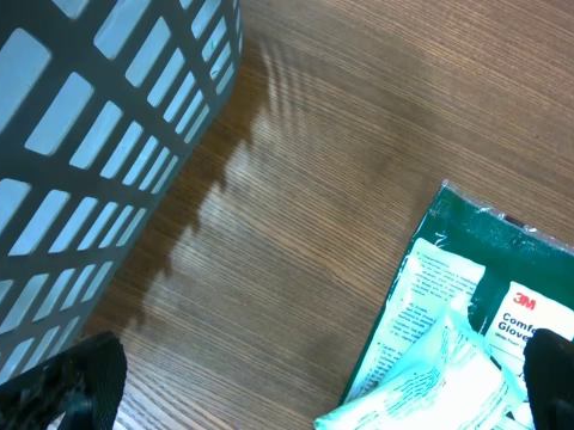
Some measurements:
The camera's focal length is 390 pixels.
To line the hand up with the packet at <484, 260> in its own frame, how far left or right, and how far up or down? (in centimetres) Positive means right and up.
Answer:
(11.0, -7.6)
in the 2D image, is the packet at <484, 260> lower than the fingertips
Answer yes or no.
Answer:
no
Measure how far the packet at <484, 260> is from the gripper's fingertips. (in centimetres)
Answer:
20.9
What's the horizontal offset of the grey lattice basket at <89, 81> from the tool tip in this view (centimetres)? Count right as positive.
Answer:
-7.5
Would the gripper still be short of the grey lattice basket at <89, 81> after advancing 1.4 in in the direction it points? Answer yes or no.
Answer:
yes
